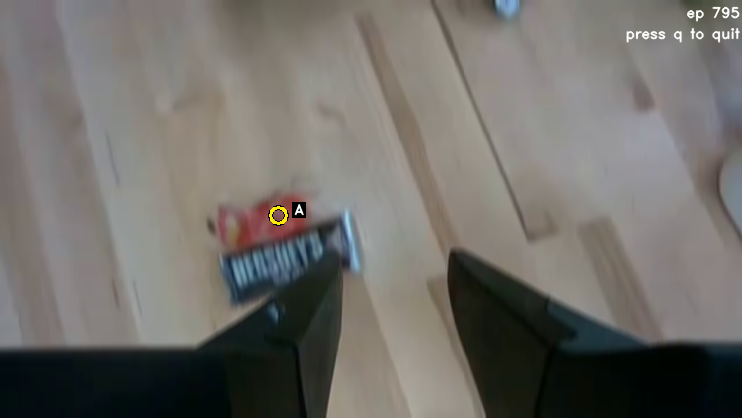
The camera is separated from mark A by 20.5 cm.
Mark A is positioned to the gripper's left.
